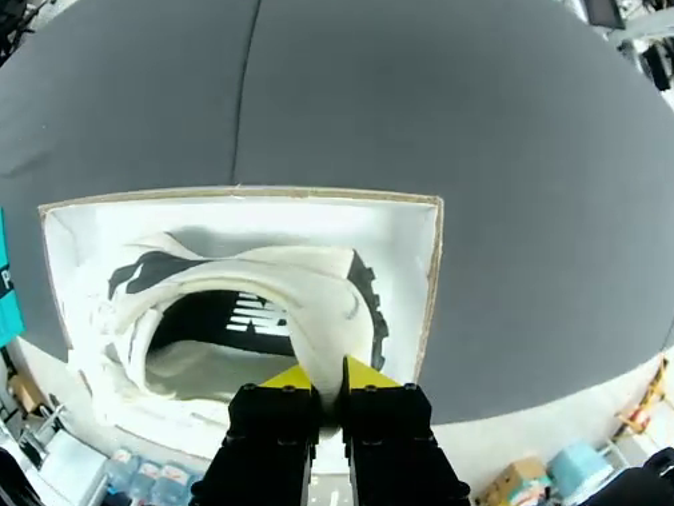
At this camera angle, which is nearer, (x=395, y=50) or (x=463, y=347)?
(x=395, y=50)

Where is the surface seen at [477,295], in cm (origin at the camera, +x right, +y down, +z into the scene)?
(16.3, 5.0, 29.7)

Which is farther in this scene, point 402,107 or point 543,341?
point 543,341

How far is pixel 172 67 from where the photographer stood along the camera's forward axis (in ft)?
0.742

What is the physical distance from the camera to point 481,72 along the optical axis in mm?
235

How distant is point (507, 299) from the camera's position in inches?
11.81

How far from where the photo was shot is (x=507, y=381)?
1.096ft

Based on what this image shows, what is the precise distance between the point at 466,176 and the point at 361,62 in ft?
0.523

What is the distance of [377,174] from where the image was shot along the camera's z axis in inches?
10.36

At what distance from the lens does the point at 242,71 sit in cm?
23.5

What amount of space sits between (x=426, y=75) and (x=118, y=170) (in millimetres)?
364

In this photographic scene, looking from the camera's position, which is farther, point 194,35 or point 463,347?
point 463,347

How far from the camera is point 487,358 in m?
0.320

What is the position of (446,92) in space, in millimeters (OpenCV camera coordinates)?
(114, -165, 242)

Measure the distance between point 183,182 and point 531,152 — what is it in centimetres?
39.2

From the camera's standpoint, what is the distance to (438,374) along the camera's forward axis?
0.323 m

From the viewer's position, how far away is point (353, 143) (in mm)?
256

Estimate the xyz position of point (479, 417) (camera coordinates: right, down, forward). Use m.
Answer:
(0.228, 0.261, 0.351)

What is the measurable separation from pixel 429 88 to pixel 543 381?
1.533 feet

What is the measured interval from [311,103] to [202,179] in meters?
0.134

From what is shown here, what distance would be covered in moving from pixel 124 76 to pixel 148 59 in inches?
1.60
